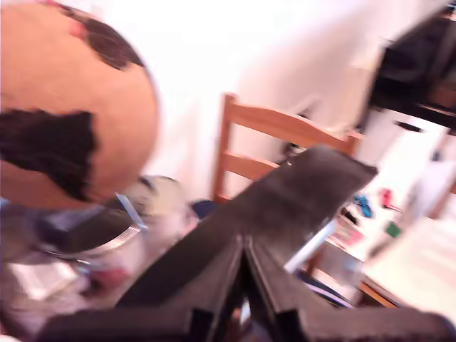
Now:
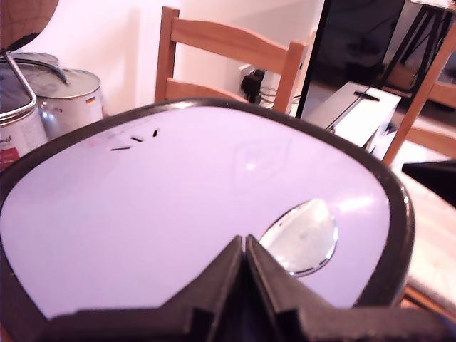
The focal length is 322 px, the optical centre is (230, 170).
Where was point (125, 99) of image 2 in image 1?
[185, 168]
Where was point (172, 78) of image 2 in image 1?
[227, 152]
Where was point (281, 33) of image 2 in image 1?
[322, 76]
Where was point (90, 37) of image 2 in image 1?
[161, 127]
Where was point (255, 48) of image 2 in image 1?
[310, 134]
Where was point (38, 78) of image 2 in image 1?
[132, 190]
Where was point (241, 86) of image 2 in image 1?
hidden
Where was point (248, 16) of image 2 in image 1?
[292, 71]
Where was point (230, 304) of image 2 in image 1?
on the gripper
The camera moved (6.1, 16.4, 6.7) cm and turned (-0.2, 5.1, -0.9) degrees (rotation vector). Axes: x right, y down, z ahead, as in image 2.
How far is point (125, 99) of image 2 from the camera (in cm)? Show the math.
Same point in image 1: (185, 168)
Lens distortion: small
Without the rotation = (185, 168) rotated by (0.2, -5.1, 0.9) degrees = (155, 166)
Disparity in y = 166 - 99 = 67 px
Pixels from centre = 166 - 170 = -4 px
Depth = (focal length * move down - pixels from centre * move ahead) / disparity = (322 * 16.4 - (-4) * 6.7) / 67 = (5280.8 - (-26.8)) / 67 = 5307.6 / 67 = 79.2 cm
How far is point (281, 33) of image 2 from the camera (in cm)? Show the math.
Same point in image 1: (322, 76)
Lens distortion: small
Without the rotation = (322, 76) rotated by (0.2, -5.1, 0.9) degrees = (293, 78)
Disparity in y = 78 - 33 = 45 px
Pixels from centre = 78 - 170 = -92 px
Depth = (focal length * move down - pixels from centre * move ahead) / disparity = (322 * 16.4 - (-92) * 6.7) / 45 = (5280.8 - (-616.4)) / 45 = 5897.2 / 45 = 131.0 cm
